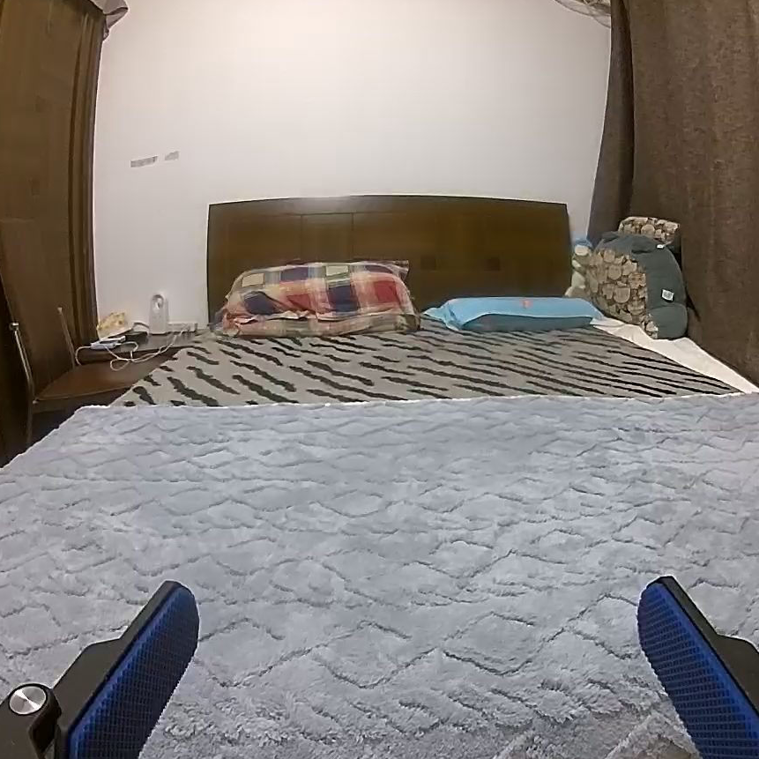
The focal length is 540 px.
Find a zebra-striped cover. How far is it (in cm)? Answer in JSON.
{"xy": [420, 375], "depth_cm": 121.6}
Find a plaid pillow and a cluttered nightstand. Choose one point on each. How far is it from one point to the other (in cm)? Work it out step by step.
Plaid pillow: at (324, 297), depth ≈ 171.9 cm
Cluttered nightstand: at (117, 350), depth ≈ 172.4 cm
Gap in the image plane ≈ 79.3 cm
Depth gap = 172.4 - 171.9 = 0.5 cm
Distance = sqrt(gap in the image plane^2 + depth gap^2) = sqrt(79.3^2 + 0.5^2) = 79.3 cm
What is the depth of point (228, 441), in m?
0.764
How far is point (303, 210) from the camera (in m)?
1.960
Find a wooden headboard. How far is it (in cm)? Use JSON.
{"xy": [384, 235], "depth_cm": 202.9}
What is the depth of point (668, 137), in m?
1.651
